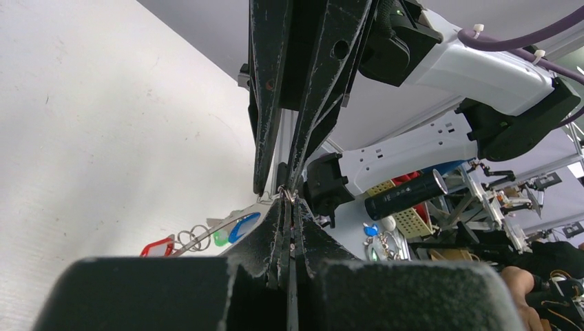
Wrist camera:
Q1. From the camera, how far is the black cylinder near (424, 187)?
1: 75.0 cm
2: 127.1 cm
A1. 1: 75.0 cm

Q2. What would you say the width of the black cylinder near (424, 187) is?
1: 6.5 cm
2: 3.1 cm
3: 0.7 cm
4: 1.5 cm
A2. 1: 6.5 cm

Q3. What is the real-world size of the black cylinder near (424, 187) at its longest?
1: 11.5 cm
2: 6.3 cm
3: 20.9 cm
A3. 3: 20.9 cm

